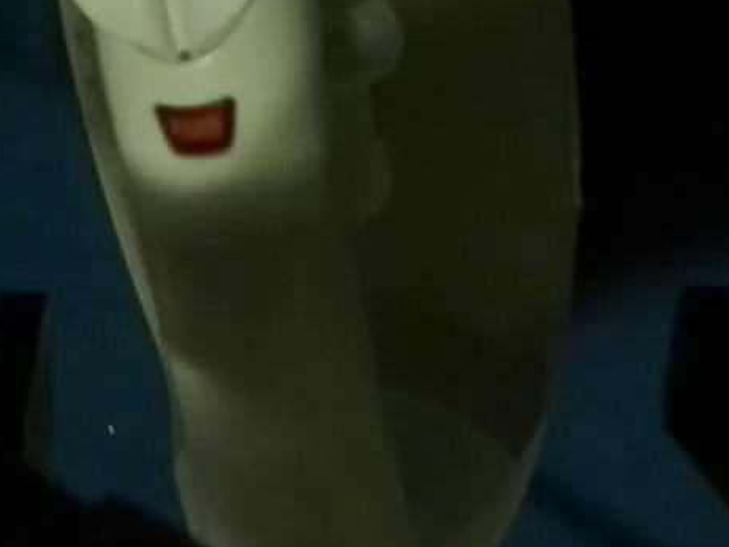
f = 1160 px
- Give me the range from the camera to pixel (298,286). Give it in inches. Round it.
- about 7 in
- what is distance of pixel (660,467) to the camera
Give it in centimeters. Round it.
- about 34 cm
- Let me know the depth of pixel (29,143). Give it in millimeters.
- about 292 mm
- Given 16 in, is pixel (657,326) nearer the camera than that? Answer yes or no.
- yes
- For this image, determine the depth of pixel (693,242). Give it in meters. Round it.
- about 0.31 m
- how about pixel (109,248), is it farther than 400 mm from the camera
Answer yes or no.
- no
